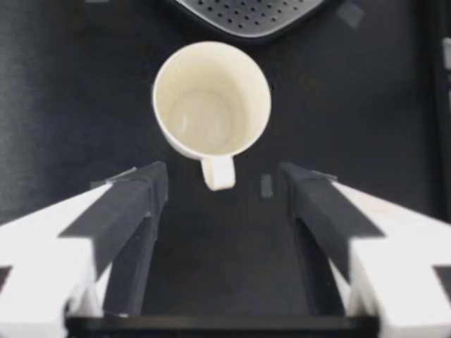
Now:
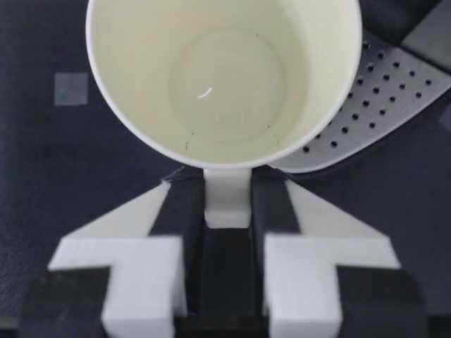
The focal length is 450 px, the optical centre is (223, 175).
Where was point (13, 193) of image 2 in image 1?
[65, 61]
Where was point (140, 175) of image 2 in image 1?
[151, 49]
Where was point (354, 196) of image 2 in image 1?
[289, 61]
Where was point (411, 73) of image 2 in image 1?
out of view
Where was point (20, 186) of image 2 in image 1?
[69, 56]
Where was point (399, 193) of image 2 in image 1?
[316, 59]
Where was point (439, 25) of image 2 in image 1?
out of view
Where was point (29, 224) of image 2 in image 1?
[78, 81]
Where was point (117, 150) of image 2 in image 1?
[134, 32]
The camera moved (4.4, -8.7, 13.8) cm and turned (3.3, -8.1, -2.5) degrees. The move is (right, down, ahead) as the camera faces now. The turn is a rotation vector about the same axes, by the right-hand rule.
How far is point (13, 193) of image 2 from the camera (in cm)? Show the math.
Same point in image 1: (65, 61)
Lens distortion: small
Corrected for the turn = (65, 61) rotated by (-3.3, 8.1, 2.5) degrees = (139, 87)
Parallax in x = 139 − 13 = 126 px
Pixels from centre = 139 − 223 = -84 px
Depth = (focal length × move right − pixels from centre × move ahead) ÷ parallax = (450 × 4.4 − (-84) × 13.8) ÷ 126 = (1980 − (-1159.2)) ÷ 126 = 3139.2 ÷ 126 = 24.9 cm
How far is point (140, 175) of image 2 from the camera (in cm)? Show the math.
Same point in image 1: (151, 49)
Lens distortion: small
Corrected for the turn = (151, 49) rotated by (-3.3, 8.1, 2.5) degrees = (221, 76)
Parallax in y = 76 − 175 = -99 px
Pixels from centre = 76 − 175 = -99 px
Depth = (focal length × move down − pixels from centre × move ahead) ÷ parallax = (450 × (-8.7) − (-99) × 13.8) ÷ (-99) = (-3915 − (-1366.2)) ÷ (-99) = -2548.8 ÷ (-99) = 25.7 cm
